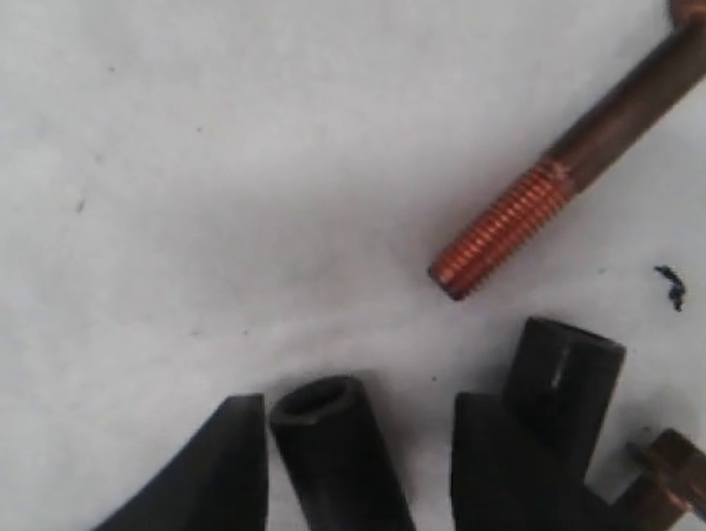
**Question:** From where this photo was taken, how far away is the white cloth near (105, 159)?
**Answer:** About 117mm.

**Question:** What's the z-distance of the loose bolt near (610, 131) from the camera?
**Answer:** About 118mm.

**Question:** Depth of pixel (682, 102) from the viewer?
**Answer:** About 131mm.

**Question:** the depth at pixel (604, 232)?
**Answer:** About 132mm.

